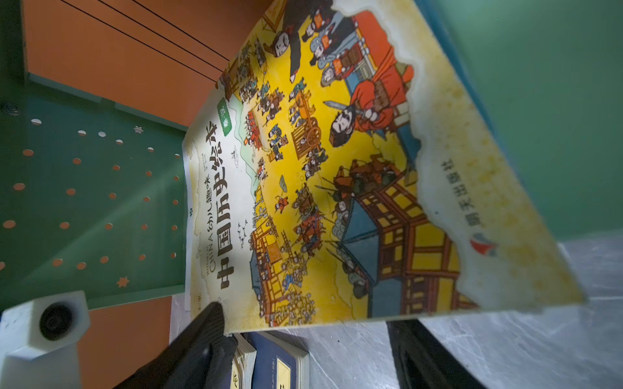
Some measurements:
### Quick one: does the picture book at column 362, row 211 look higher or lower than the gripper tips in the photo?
higher

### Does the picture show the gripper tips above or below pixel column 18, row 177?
below

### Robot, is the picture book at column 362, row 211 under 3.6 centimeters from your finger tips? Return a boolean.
false

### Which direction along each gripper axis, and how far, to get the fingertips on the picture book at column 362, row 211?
2.4 centimeters to the right; 3.7 centimeters up; 2.0 centimeters forward

